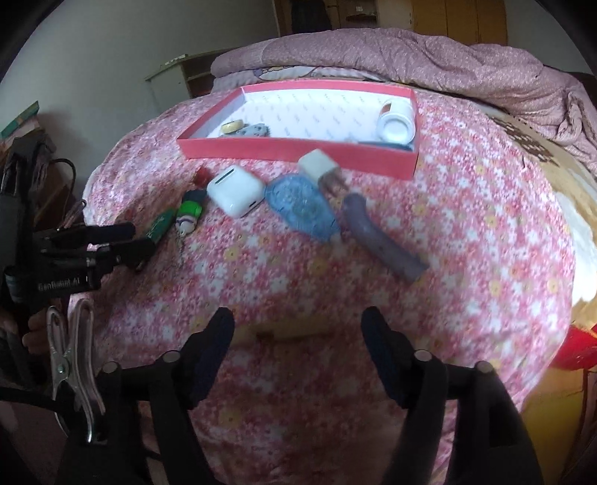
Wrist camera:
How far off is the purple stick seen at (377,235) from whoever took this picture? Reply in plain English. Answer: The depth is 15.1 cm.
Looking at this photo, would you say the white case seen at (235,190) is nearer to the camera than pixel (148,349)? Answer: No
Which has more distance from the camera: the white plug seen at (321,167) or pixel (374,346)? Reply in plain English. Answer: The more distant is the white plug seen at (321,167).
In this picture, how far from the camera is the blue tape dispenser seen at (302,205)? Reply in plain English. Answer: The camera is 17.6 cm from the blue tape dispenser seen at (302,205).
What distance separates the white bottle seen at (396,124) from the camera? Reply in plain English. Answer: 18.8 cm, roughly.
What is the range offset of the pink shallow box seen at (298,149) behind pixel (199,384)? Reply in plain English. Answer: The pink shallow box seen at (298,149) is farther by 13.3 cm.
